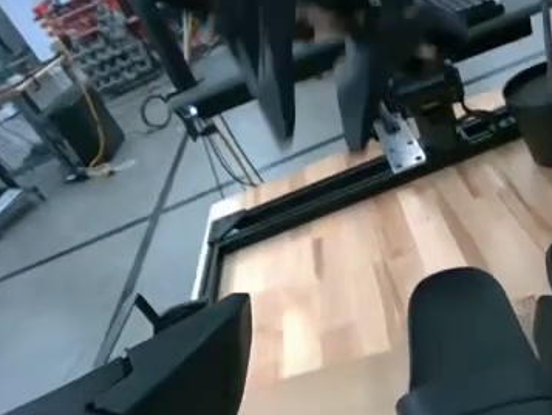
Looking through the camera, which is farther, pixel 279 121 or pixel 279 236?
pixel 279 236

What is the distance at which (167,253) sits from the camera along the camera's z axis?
2.76 metres

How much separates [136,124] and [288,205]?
14.941ft

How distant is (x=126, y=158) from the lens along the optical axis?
4.43 metres

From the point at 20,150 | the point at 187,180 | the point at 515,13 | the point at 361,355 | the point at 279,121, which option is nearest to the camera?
the point at 279,121

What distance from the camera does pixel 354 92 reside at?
282 millimetres

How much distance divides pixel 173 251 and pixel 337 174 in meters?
2.08

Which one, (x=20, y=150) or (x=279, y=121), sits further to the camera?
(x=20, y=150)

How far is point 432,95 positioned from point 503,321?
362 mm

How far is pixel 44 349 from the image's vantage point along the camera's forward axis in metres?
2.53

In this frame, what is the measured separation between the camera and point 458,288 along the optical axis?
1.310 feet

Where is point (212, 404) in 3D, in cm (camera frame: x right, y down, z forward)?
(-1.0, 3.3, 8.4)

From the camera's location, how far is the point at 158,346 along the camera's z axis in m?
0.08

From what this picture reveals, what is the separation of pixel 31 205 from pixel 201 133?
3815 mm

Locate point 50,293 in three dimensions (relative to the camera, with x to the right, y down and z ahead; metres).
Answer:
(-1.255, 0.487, 3.001)

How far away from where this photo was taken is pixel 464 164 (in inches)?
26.43

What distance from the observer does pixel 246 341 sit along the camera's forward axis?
0.10 meters

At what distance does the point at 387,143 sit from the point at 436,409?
0.54m

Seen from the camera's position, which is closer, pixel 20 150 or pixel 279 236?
pixel 279 236

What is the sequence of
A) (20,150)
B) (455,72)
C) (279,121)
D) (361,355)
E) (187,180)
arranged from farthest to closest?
(20,150) → (187,180) → (455,72) → (361,355) → (279,121)

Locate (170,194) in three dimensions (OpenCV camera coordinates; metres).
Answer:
(-0.670, -0.082, 3.404)

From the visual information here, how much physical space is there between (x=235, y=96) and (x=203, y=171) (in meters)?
2.48

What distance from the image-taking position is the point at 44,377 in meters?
2.34
